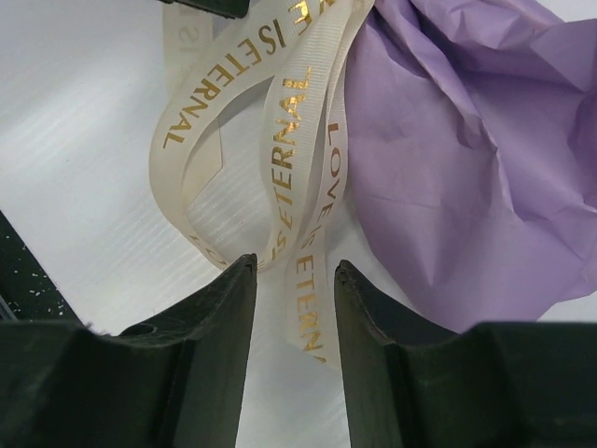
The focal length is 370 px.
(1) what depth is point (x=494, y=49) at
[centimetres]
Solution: About 11.8cm
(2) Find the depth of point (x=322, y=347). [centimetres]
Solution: About 17.5cm
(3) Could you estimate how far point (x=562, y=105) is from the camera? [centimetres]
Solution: About 13.2cm
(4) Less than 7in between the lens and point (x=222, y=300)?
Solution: Yes
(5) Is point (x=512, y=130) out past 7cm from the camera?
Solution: Yes
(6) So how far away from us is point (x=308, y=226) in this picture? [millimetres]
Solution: About 157mm
